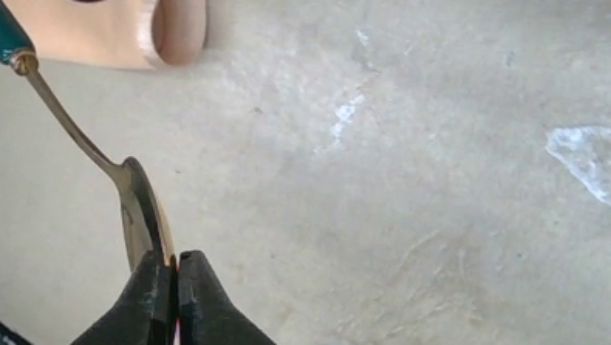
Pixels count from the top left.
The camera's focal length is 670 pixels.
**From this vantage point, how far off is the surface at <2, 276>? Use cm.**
41.5cm.

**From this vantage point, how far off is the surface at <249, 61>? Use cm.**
25.5cm.

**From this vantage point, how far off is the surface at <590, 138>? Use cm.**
20.8cm.

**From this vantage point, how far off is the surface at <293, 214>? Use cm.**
27.1cm.

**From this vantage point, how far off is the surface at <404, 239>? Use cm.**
25.1cm.

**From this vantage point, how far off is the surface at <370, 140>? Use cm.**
24.2cm.

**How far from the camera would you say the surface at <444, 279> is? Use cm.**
24.8cm.

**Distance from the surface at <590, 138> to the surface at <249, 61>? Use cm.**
11.6cm.

